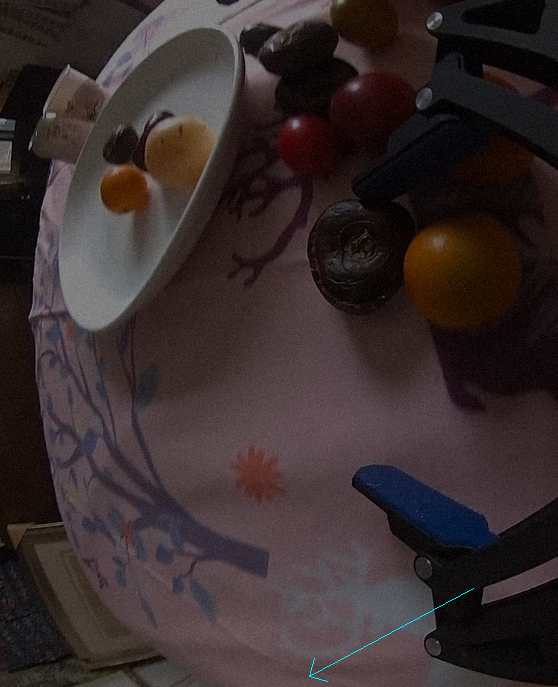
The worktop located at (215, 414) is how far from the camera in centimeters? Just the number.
17.7
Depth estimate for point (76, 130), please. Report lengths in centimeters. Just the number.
27.7
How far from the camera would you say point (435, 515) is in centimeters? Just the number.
7.3
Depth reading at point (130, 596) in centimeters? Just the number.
27.2
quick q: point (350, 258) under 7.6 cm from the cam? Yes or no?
no
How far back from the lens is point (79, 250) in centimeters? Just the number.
26.4
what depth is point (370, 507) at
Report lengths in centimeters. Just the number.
12.6
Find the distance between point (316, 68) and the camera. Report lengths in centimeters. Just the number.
11.3
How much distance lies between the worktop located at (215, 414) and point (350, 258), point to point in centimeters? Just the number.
11.4
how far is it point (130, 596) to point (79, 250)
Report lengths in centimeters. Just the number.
40.0
